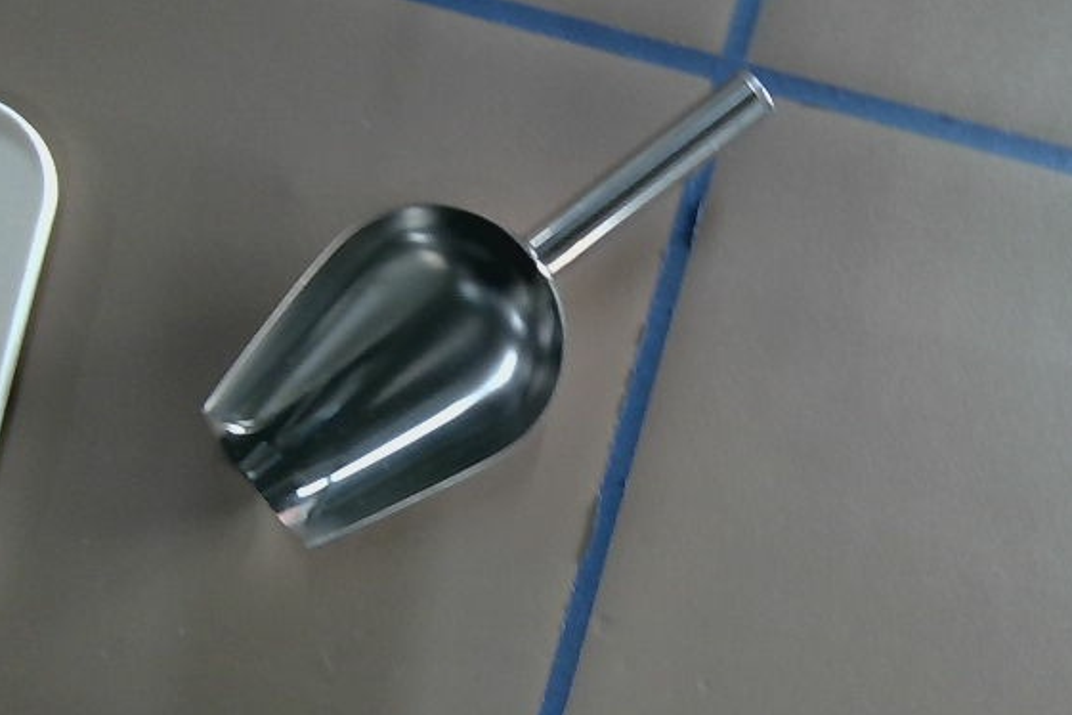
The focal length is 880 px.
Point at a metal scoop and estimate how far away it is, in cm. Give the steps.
Pixel: (406, 362)
Endpoints: (253, 482), (749, 75)
Size in pixels = √((749 − 253)² + (482 − 75)²) = 642 px
Real size ≈ 23.3 cm
Depth = focal length × real size / size in pixels = 880 × 23.3 / 642 = 31.9 cm
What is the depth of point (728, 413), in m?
0.355
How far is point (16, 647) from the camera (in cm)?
35.9
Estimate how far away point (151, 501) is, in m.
0.356
